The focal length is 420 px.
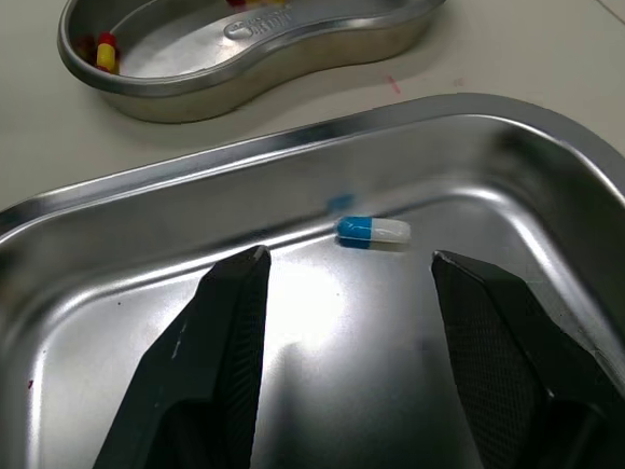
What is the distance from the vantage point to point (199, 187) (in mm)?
129

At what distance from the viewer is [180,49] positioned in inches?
7.85

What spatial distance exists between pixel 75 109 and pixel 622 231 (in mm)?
209

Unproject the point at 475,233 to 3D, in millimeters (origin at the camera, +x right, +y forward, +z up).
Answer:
(55, 141, 0)

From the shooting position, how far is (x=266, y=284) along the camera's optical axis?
104mm

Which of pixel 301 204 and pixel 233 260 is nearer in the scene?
pixel 233 260

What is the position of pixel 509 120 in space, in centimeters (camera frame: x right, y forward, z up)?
(6.3, 13.4, 3.7)

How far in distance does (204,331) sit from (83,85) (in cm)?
17.5

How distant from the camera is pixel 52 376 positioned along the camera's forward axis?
120 mm

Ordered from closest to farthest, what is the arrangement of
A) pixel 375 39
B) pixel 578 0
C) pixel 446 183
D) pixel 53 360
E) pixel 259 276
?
pixel 259 276 < pixel 53 360 < pixel 446 183 < pixel 375 39 < pixel 578 0

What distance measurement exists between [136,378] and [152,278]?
0.077 metres

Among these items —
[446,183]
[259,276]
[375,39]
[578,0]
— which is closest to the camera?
[259,276]

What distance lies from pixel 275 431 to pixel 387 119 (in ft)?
0.324

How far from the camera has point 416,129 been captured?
136 millimetres

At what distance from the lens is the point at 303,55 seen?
16.7cm

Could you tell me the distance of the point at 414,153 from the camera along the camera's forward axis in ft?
0.455

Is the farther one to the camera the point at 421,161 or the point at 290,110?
the point at 290,110

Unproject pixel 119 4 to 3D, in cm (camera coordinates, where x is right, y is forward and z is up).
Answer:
(-9.6, 20.8, 11.4)

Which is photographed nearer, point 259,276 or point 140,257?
point 259,276

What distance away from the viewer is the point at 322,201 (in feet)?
0.457

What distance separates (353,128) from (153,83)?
3.08 inches

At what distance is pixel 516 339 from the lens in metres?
0.065

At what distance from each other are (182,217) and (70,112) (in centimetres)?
9.4
